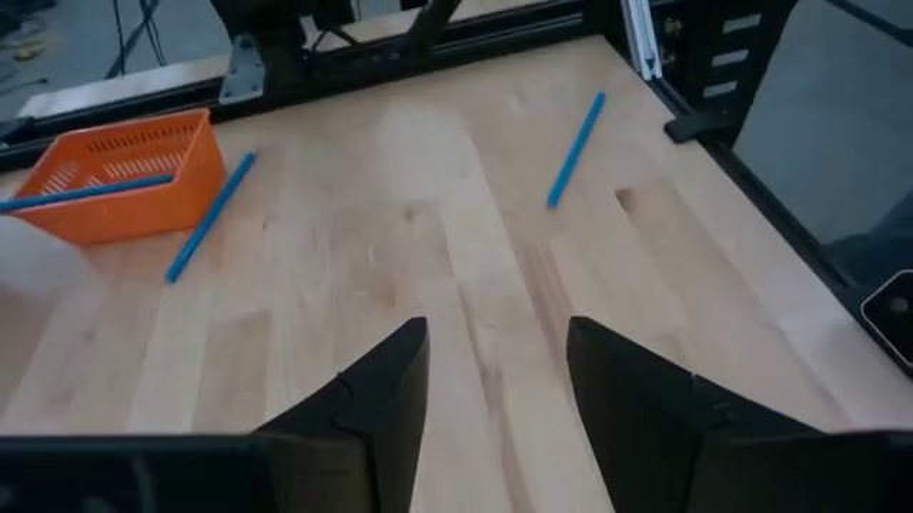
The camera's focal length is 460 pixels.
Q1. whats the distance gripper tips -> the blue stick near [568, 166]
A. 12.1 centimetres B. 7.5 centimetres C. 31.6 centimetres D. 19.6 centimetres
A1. C. 31.6 centimetres

